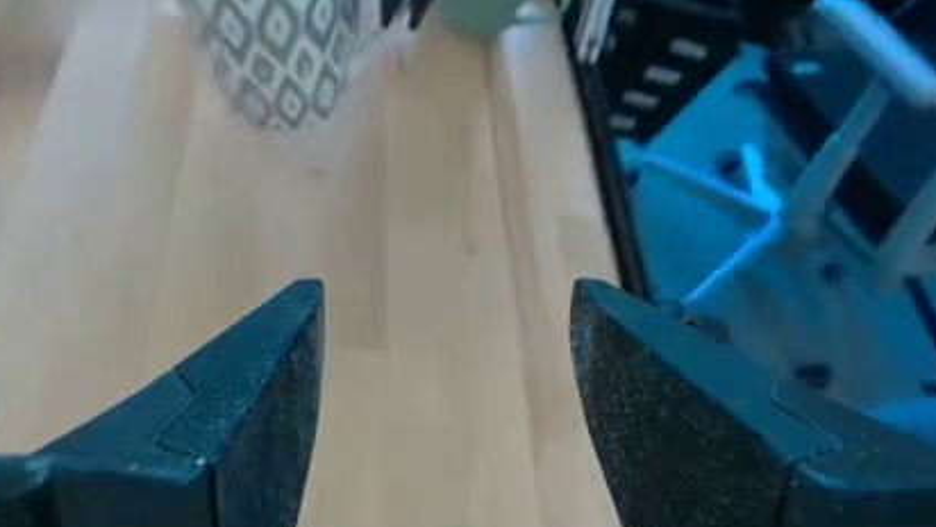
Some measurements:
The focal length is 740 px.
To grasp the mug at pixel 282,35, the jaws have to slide left.
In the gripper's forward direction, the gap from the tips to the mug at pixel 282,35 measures 185 millimetres.
